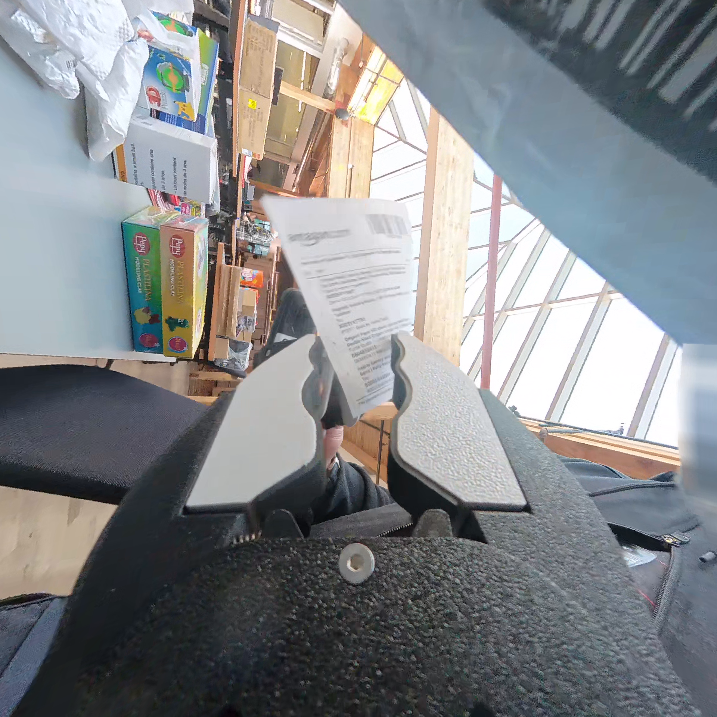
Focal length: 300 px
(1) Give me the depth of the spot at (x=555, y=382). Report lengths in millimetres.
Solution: 3716 mm
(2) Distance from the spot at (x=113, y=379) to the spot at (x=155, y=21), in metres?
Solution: 0.524 m
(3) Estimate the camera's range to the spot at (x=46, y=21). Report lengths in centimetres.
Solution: 18.4 cm
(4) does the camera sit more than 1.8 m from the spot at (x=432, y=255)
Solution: yes
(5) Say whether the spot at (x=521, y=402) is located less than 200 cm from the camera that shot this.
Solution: no
